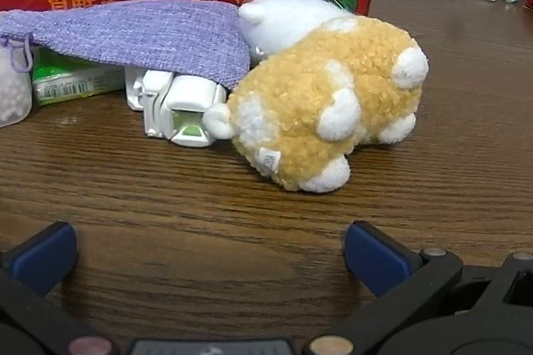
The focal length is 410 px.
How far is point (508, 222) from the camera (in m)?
0.16
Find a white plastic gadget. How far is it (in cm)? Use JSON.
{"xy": [179, 102], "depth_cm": 18.3}
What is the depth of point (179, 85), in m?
0.19
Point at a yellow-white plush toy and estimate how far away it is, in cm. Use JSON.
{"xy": [328, 97], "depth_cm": 14.9}
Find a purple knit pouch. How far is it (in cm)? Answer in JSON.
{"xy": [135, 36], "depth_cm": 21.4}
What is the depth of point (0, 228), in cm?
15.9
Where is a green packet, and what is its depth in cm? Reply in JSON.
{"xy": [74, 80], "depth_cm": 22.4}
